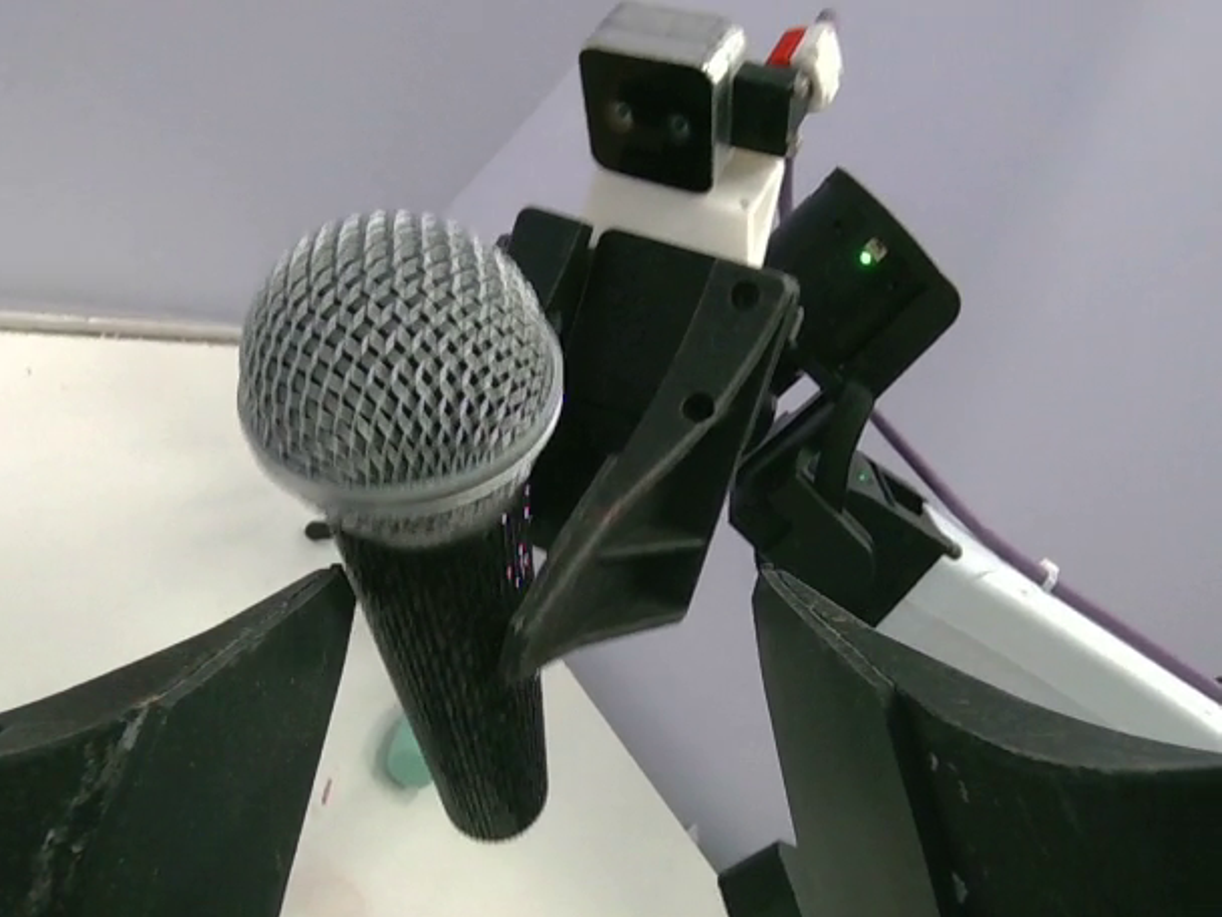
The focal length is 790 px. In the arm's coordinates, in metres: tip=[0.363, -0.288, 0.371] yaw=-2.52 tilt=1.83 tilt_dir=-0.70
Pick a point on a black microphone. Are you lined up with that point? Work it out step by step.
Black microphone: at (402, 350)
Where the gripper would land if it went straight down: below the image
Error right in the image ≈ -0.051 m
Error up in the image ≈ -0.018 m, after correcting for the viewing angle (in raw pixels, the point is above the landing spot)
Image right, in the arm's axes = (cos(yaw), sin(yaw)) = (cos(-2.52), sin(-2.52)) = (-0.813, -0.582)
Image up, in the arm's axes = (-sin(yaw), cos(yaw)) = (0.582, -0.813)
Move = error right × image right + error up × image up = -0.051 × (-0.813, -0.582) + (-0.018) × (0.582, -0.813) = (0.031, 0.044) m
Target = tip + move = (0.363, -0.288) + (0.031, 0.044) = (0.394, -0.244) m
Distance to move = √(0.031² + 0.044²) = 0.054 m
Lined up (within 0.02 m)? 0.054 ≥ 0.02, so no
